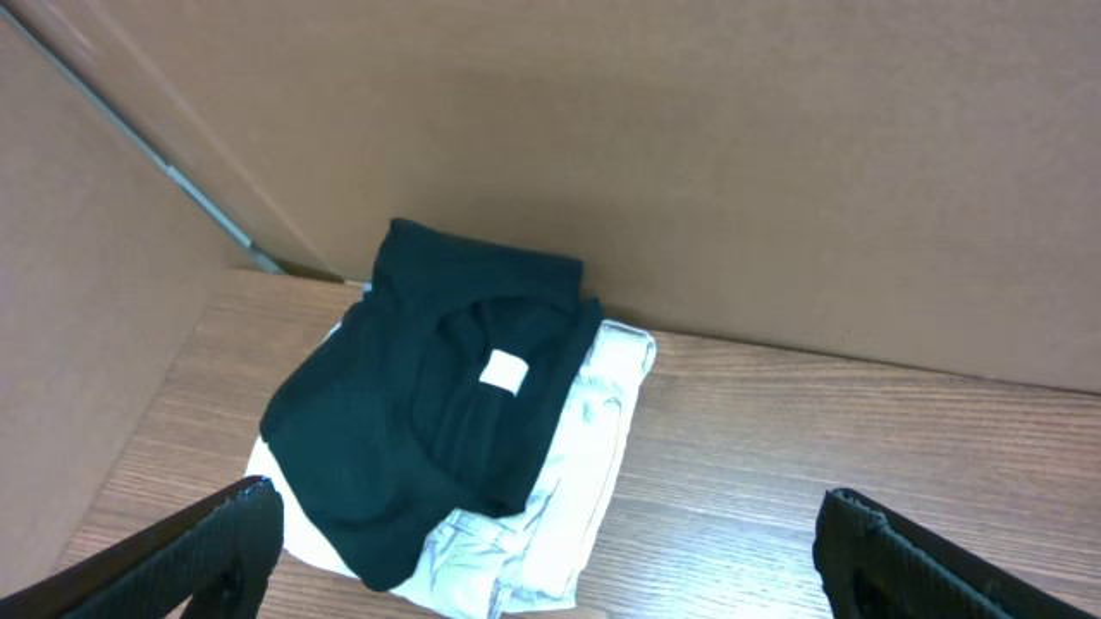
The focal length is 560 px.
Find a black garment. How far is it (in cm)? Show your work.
Pixel: (403, 441)
Edge pixels: (334, 546), (534, 253)
Size in pixels = √((534 − 334)² + (546 − 253)²) = 355 px
Actual size ≈ 26.1 cm
Depth = focal length × actual size ÷ size in pixels = 560 × 26.1 ÷ 355 = 41.2 cm
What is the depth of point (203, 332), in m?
0.588
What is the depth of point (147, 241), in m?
0.522
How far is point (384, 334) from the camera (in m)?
0.411
